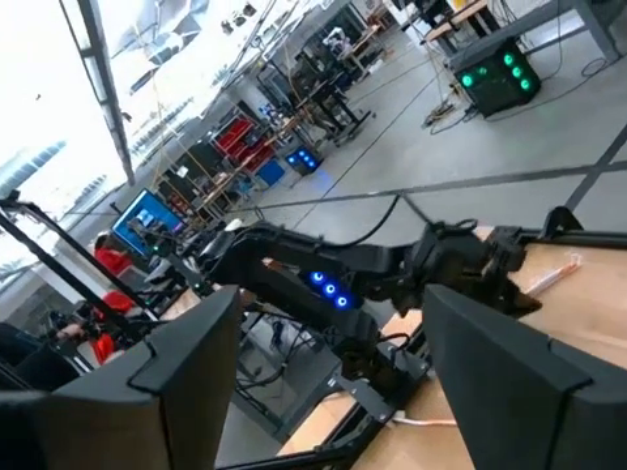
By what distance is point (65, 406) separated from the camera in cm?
3.7

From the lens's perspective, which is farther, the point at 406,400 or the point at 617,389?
the point at 406,400

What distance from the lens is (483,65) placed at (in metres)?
3.40

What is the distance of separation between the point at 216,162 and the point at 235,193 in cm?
48.3

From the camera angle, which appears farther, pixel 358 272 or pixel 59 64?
pixel 59 64

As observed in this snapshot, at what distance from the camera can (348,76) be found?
5583 mm

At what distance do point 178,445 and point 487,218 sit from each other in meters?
2.73

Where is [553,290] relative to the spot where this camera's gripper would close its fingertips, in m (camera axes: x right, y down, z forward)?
(0.370, 0.069, 0.568)

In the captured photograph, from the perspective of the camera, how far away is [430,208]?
10.501 ft

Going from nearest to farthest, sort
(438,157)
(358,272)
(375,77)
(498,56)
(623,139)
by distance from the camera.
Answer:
(358,272)
(623,139)
(498,56)
(438,157)
(375,77)

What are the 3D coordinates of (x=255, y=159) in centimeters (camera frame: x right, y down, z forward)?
(-77.5, -99.7, 558.5)

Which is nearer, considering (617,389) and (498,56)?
(617,389)

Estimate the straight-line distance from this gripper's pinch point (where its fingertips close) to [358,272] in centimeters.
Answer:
49.7

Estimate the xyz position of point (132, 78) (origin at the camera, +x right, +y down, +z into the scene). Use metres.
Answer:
(-2.129, -1.836, 4.864)

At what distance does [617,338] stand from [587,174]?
2.03 metres

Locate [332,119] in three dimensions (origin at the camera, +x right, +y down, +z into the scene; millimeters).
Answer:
(255, -1597, 5848)

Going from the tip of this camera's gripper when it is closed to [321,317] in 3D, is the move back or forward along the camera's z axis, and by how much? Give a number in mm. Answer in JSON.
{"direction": "forward", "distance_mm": 570}

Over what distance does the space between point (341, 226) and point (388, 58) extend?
284.7 centimetres

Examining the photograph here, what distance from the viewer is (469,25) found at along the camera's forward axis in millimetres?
3465

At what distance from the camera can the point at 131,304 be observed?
2975 mm

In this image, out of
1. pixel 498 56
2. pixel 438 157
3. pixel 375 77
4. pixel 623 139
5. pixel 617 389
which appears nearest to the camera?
pixel 617 389

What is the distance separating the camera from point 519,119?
10.669 feet

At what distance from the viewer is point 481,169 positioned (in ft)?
10.18

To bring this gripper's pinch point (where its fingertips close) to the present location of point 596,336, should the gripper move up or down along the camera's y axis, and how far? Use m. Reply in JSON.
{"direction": "down", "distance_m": 0.116}

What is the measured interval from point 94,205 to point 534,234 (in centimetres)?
500.4

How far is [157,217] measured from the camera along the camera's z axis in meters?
3.19

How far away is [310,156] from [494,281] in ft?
17.65
